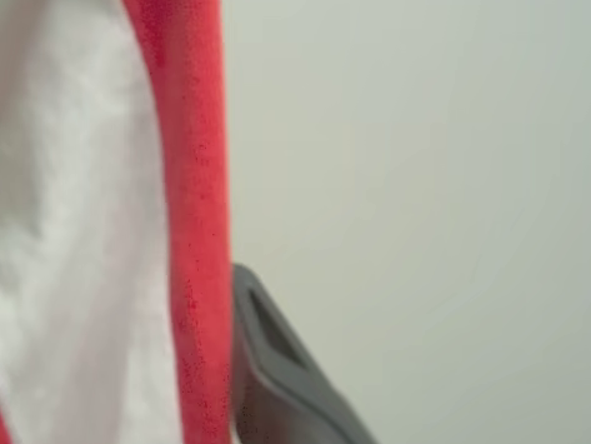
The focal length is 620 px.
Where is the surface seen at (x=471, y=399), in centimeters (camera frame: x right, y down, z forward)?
(15.7, 16.6, 63.2)

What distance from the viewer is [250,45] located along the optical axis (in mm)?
619

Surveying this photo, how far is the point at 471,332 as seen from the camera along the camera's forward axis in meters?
0.62

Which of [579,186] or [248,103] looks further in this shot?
[248,103]

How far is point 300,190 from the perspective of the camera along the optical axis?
2.093 ft

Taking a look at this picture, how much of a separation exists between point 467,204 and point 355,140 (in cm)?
11.0

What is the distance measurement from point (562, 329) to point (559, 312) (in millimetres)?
16

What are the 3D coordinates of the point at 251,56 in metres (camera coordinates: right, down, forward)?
(-0.043, -0.161, 0.621)

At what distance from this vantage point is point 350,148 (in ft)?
2.01

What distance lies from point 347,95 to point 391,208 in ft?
0.36

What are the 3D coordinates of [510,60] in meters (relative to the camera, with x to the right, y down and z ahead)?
(0.163, -0.127, 0.559)

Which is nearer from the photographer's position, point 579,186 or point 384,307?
point 579,186

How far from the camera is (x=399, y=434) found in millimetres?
664

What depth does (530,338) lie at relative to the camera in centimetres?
60.3

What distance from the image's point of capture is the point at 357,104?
60.2 cm

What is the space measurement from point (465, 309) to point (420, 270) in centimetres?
5.0

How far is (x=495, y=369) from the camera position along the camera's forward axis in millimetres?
620

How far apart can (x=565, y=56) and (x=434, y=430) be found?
351 mm

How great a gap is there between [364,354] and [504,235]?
0.17m

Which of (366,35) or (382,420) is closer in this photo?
(366,35)

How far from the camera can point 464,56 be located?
0.57 m
